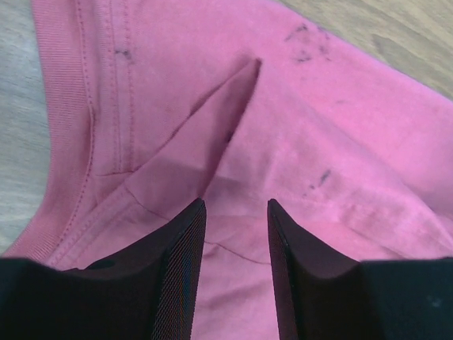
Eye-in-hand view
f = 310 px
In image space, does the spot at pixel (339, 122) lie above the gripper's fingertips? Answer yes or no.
Yes.
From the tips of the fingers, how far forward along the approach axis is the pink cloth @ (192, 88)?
Close to 4.5 centimetres.
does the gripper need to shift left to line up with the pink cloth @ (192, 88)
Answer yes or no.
Yes
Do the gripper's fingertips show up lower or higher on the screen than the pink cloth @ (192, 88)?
The gripper's fingertips are lower in the frame.
